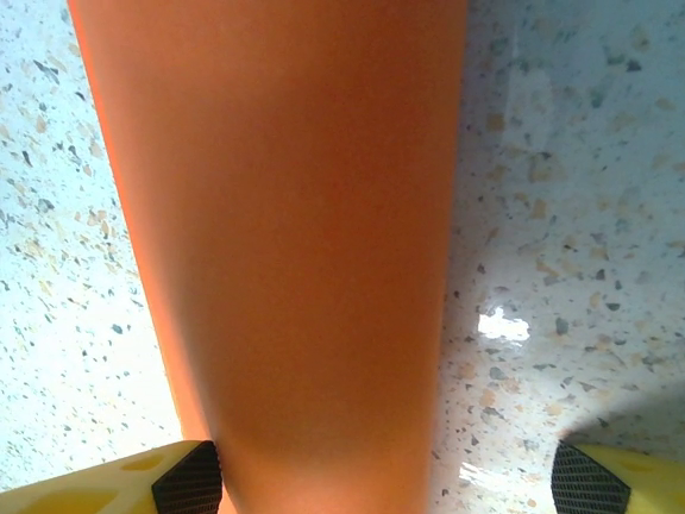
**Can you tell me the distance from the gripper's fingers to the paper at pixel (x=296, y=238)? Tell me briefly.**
The distance from the fingertips to the paper at pixel (x=296, y=238) is 5.1cm.

